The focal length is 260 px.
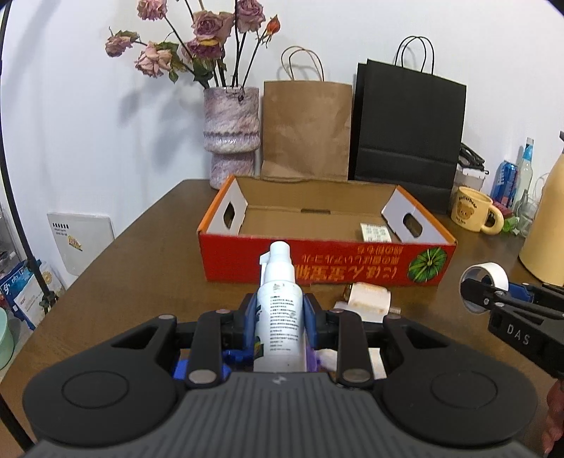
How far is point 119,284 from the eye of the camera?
0.975ft

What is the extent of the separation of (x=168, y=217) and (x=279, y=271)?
0.381 meters

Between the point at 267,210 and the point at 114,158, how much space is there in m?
0.569

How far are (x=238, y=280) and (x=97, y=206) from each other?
0.786 meters

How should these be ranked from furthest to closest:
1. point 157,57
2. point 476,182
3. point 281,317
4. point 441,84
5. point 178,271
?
point 476,182 > point 441,84 > point 157,57 > point 178,271 > point 281,317

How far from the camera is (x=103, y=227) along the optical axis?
0.810 meters

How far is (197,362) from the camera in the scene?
0.065 m

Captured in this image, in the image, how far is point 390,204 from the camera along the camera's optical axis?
48.8 centimetres

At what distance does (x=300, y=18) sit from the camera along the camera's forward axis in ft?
1.549

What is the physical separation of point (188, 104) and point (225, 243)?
1.673 feet

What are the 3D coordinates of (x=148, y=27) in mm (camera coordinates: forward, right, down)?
(485, -364, -573)

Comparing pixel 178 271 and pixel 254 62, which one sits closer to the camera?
pixel 178 271

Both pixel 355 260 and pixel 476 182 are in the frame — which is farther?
pixel 476 182

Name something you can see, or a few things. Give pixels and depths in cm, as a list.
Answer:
- brown paper bag [305,129]: 55.5 cm
- black paper bag [404,137]: 49.6 cm
- white spray bottle [280,306]: 13.5 cm
- red cardboard box [324,266]: 30.2 cm

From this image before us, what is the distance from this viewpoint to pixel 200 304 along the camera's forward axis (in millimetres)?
284

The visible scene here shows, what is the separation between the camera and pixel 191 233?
42.2cm

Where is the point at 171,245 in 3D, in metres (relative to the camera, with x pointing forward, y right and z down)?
(0.387, -0.170, 0.016)

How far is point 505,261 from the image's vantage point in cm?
38.0
